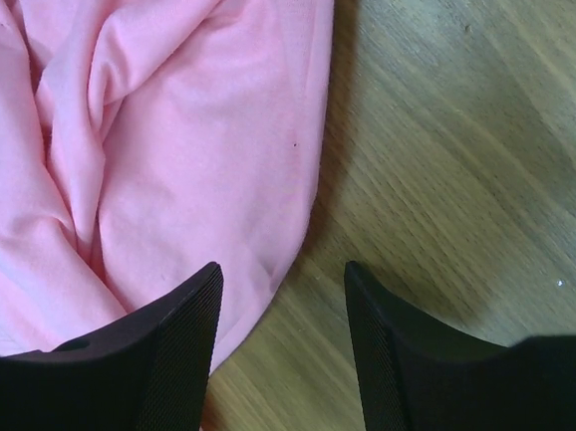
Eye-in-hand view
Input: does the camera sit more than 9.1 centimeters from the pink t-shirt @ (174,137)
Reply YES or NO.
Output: YES
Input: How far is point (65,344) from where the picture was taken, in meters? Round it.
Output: 0.08 meters
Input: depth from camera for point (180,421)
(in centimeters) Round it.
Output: 10 centimeters
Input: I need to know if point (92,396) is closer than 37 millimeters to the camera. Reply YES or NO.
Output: NO
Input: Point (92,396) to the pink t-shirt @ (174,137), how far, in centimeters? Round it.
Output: 13 centimeters
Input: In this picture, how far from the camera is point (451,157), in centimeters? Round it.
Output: 13 centimeters
